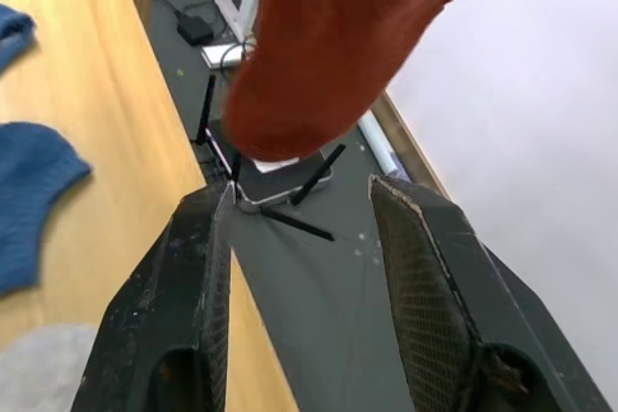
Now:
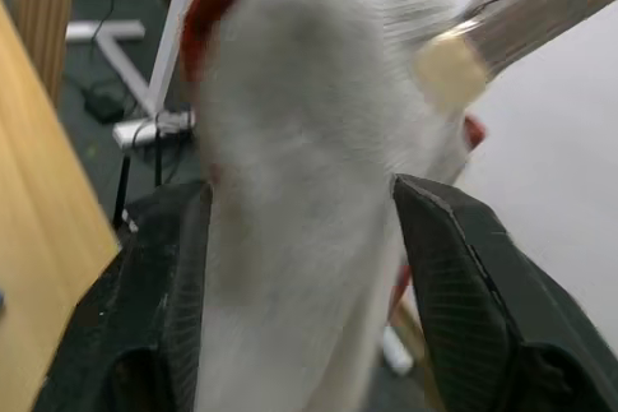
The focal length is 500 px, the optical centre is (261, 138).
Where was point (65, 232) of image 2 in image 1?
[144, 124]
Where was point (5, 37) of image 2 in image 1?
out of view
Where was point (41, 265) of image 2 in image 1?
[123, 148]
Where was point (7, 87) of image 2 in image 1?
out of view
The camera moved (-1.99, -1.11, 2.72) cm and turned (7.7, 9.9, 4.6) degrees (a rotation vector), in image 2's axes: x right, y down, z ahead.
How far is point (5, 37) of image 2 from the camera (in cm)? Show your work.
Match in image 1: out of view, so can't triangulate
Estimated depth ≈ 38.3 cm
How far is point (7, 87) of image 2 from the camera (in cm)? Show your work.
Match in image 1: out of view, so can't triangulate
Estimated depth ≈ 34.2 cm
